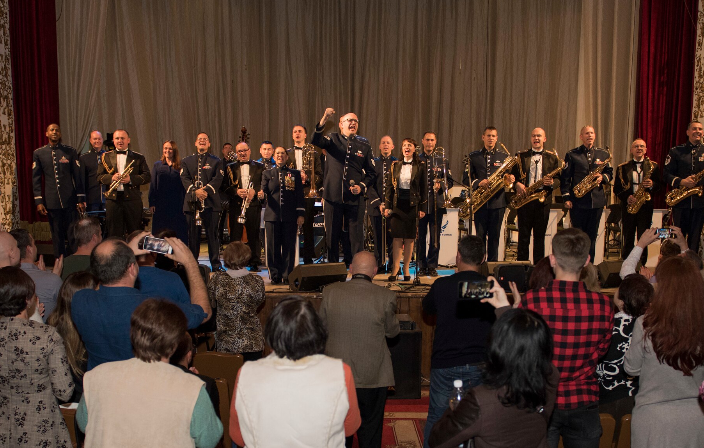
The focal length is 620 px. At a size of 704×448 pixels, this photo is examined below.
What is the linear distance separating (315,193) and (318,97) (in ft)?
11.7

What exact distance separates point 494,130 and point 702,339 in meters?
5.06

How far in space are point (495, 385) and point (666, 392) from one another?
1146 millimetres

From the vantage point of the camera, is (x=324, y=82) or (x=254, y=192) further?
(x=324, y=82)

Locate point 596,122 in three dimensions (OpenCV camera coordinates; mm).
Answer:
(4248, -1757, 10700)

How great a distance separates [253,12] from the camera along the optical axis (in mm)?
10927

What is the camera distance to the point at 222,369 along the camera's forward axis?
11.8 ft

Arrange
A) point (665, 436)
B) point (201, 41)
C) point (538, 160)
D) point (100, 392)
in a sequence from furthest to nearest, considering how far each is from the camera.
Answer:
point (201, 41) > point (538, 160) > point (665, 436) > point (100, 392)

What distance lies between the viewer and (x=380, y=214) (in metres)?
6.98

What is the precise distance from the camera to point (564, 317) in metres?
2.59

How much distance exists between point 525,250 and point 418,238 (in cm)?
134

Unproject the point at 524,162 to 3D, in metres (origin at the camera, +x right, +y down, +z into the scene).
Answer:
(2.06, -0.73, 7.35)

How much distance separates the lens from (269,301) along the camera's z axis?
556 cm

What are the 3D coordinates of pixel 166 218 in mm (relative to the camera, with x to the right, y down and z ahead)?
(-2364, -74, 7934)

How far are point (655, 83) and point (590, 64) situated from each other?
1.16m

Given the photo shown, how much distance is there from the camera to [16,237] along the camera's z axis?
4.10 meters

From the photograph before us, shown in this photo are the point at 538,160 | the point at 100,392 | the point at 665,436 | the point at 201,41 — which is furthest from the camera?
the point at 201,41

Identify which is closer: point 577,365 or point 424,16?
point 577,365

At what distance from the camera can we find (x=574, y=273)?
2.67m

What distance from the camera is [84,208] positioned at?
7.80 m

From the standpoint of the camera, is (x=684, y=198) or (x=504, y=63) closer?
(x=684, y=198)

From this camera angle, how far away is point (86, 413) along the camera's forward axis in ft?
7.17

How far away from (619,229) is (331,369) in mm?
7928
